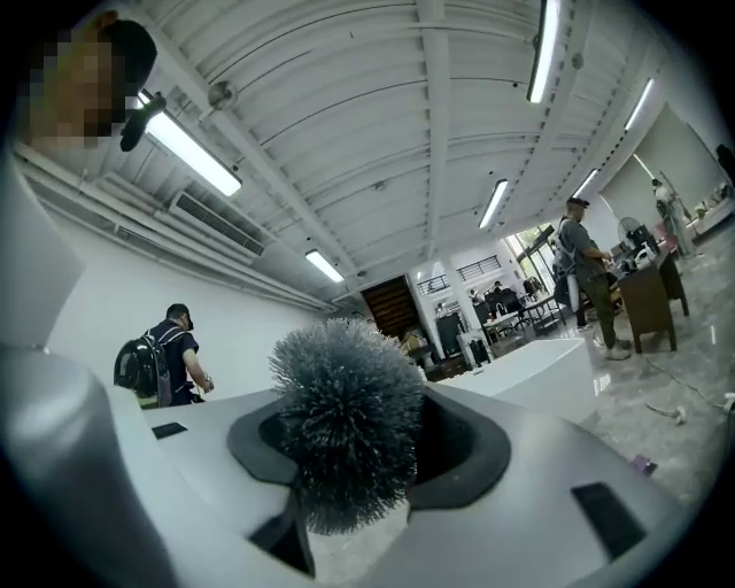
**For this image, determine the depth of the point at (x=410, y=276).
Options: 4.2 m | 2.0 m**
4.2 m

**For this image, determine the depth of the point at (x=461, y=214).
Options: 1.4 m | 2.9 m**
2.9 m

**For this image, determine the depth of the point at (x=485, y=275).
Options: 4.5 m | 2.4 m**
4.5 m

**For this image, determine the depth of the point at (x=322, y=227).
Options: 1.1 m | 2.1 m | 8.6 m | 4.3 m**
2.1 m

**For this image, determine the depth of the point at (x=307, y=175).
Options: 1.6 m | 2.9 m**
1.6 m

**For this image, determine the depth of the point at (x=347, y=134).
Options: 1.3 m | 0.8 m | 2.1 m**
1.3 m

